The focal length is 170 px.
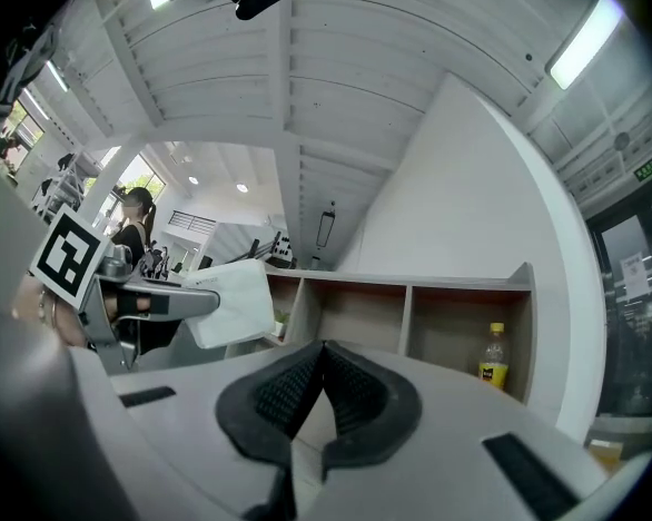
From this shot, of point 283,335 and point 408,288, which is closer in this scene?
point 408,288

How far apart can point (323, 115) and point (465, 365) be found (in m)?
1.983

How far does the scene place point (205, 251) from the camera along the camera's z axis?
2.831m

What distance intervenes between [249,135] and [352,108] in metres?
1.118

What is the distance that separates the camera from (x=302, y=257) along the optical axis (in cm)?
501.1

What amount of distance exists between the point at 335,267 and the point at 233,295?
407.4 centimetres

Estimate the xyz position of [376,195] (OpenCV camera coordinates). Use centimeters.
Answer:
(69.3, -89.4, 216.1)

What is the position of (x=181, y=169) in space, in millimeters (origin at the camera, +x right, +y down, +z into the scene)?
(-6013, -3789, 5220)

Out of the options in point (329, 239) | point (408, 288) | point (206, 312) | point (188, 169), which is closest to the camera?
point (206, 312)

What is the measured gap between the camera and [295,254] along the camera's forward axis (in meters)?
4.842

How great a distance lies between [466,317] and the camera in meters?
0.326

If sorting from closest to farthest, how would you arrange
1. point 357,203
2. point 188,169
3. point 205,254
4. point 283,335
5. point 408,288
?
1. point 408,288
2. point 283,335
3. point 357,203
4. point 205,254
5. point 188,169

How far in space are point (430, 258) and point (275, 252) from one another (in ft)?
22.393

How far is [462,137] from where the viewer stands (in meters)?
0.593

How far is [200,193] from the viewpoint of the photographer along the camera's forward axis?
6479 millimetres

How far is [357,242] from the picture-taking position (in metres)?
2.539

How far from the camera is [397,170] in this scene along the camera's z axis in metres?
1.501

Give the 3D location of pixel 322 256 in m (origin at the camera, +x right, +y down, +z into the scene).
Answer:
(-0.111, -0.111, 4.723)

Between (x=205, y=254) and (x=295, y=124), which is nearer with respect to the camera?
(x=295, y=124)

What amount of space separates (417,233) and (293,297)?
782mm

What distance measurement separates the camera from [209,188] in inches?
238.99

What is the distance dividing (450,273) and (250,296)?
0.705 meters

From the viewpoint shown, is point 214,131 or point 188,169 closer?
point 214,131
